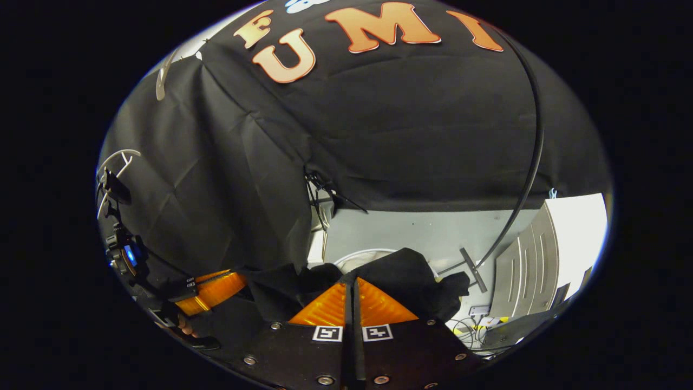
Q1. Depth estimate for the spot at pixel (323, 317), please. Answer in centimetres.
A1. That's 8.5 cm.

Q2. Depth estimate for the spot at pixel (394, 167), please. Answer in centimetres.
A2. That's 88.9 cm.

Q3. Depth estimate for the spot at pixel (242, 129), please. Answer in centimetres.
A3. That's 74.8 cm.

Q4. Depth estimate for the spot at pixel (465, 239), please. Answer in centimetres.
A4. That's 88.0 cm.

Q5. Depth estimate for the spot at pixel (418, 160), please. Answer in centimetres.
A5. That's 80.7 cm.

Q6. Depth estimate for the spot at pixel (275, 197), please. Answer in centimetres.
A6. That's 99.0 cm.

